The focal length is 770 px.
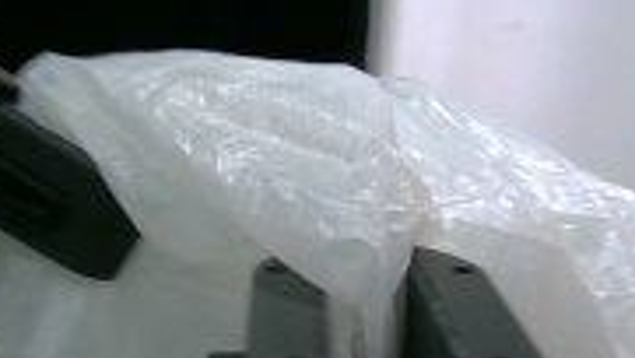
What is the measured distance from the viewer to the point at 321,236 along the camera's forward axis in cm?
10.8

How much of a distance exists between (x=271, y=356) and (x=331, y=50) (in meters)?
1.515

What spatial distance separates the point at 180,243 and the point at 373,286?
0.051 meters

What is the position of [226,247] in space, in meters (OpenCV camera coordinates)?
(-0.016, 0.012, 0.129)

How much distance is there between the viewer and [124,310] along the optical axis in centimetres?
14.9

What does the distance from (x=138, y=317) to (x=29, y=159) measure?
0.041m

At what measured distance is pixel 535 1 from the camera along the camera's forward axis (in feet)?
5.883

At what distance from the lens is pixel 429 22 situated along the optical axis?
1913 millimetres

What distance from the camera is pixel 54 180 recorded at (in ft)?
0.512

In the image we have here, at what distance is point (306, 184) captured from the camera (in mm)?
119

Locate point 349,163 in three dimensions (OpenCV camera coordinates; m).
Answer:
(0.005, -0.002, 0.123)

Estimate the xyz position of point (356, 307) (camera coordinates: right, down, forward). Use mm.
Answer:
(5, 17, 97)

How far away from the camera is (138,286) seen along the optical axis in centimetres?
14.8

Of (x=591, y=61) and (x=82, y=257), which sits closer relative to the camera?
(x=82, y=257)

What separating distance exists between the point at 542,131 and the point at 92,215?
5.833 ft

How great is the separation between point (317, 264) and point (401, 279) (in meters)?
0.012

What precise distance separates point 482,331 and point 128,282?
0.088 m

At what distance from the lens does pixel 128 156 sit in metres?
0.147

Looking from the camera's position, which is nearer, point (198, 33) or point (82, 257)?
point (82, 257)

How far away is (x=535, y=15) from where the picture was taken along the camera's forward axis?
179.7cm
